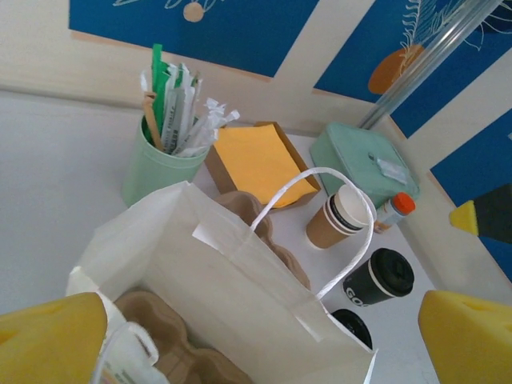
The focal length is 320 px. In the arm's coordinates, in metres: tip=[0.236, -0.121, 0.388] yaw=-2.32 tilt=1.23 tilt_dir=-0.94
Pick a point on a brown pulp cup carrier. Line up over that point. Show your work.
Brown pulp cup carrier: pixel (186, 364)
Spot straight below the gripper: below the picture
Offset right in the picture ~ 0.067 m
Offset up in the picture ~ 0.061 m
Picture right, in the arm's axes = (cos(yaw), sin(yaw)) = (cos(-2.32), sin(-2.32)) = (-0.681, -0.732)
Picture up, in the arm's axes = (-sin(yaw), cos(yaw)) = (0.732, -0.681)
Move = offset right * picture right + offset up * picture up = 0.067 * (-0.681, -0.732) + 0.061 * (0.732, -0.681) = (-0.001, -0.091) m
New position = tip + move = (0.236, -0.121) + (-0.001, -0.091) = (0.235, -0.212) m
Length of the move = sqrt((-0.001)**2 + (-0.091)**2) = 0.091 m
Lined up already (within 0.02 m)? 0.091 >= 0.02, so no
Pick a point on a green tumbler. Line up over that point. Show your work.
Green tumbler: pixel (154, 170)
Spot straight below the gripper: below the picture
Offset right in the picture ~ -0.035 m
Offset up in the picture ~ 0.276 m
Picture right, in the arm's axes = (cos(yaw), sin(yaw)) = (cos(-2.32), sin(-2.32)) = (-0.681, -0.732)
Picture up, in the arm's axes = (-sin(yaw), cos(yaw)) = (0.732, -0.681)
Move = offset right * picture right + offset up * picture up = -0.035 * (-0.681, -0.732) + 0.276 * (0.732, -0.681) = (0.226, -0.162) m
New position = tip + move = (0.236, -0.121) + (0.226, -0.162) = (0.462, -0.283) m
Length of the move = sqrt(0.226**2 + (-0.162)**2) = 0.278 m
Lined up already (within 0.02 m)? 0.278 >= 0.02, so no
